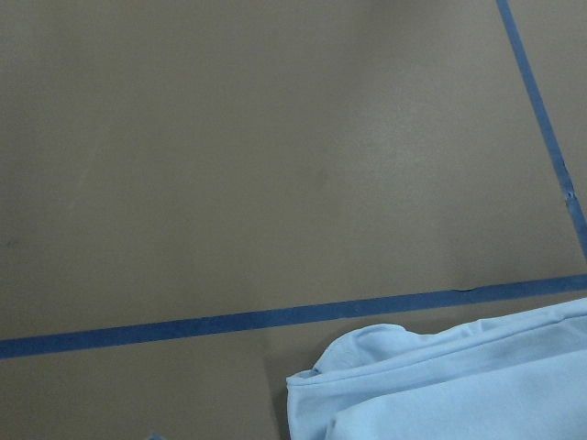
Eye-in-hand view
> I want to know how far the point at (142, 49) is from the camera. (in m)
~0.303 m
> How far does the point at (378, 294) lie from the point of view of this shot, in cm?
~26.6 cm
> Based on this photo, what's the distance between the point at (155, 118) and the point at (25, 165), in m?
~0.085 m
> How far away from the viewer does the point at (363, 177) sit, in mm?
~289 mm
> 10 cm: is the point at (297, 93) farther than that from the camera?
yes
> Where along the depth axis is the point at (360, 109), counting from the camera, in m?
~0.306 m
